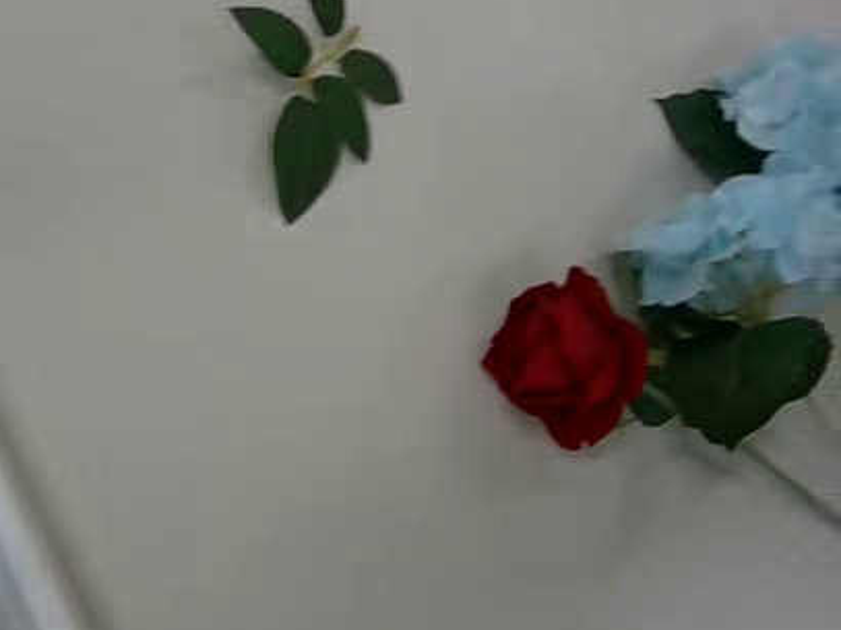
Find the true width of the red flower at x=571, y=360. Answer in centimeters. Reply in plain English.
For the red flower at x=571, y=360, the width is 8.1 cm.

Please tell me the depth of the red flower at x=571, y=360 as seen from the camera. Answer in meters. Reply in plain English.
From the viewpoint of this photo, the red flower at x=571, y=360 is 0.415 m away.

